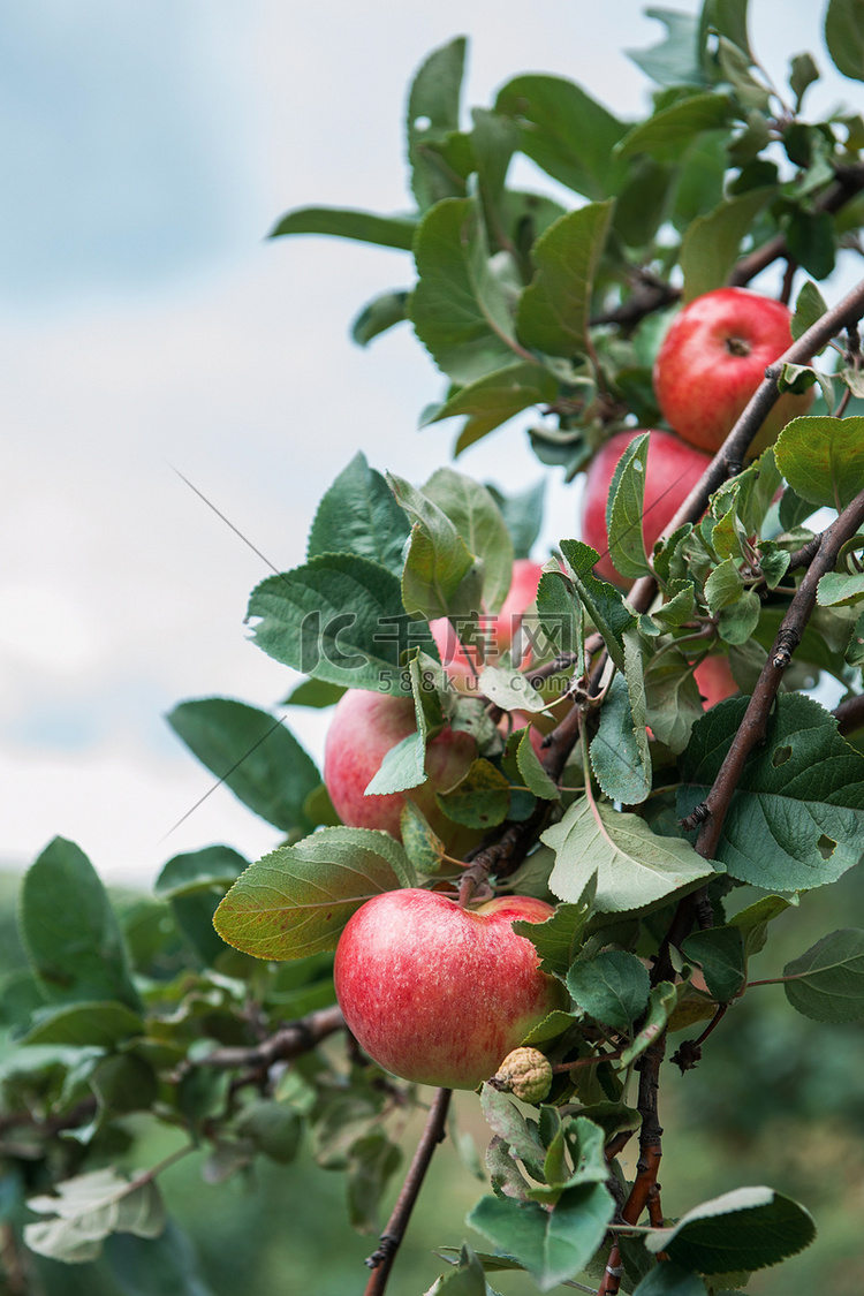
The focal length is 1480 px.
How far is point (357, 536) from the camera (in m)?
0.573
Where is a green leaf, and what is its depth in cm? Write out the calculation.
Position in the image: (310, 891)
Edges: (221, 937), (401, 847)
Size in the image = sqrt((401 - 221)^2 + (937 - 847)^2) = 201 px
Real size: about 6.8 cm
Distance = focal length * real size / size in the image = 1480 * 6.8 / 201 = 50.1 cm
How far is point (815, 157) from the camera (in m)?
0.674
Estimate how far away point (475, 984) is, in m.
0.462
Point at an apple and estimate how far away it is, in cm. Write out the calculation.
Position in the image: (441, 983)
Edges: (333, 975), (563, 991)
Size in the image = sqrt((563 - 333)^2 + (991 - 975)^2) = 231 px
Real size: about 7.3 cm
Distance = focal length * real size / size in the image = 1480 * 7.3 / 231 = 46.8 cm
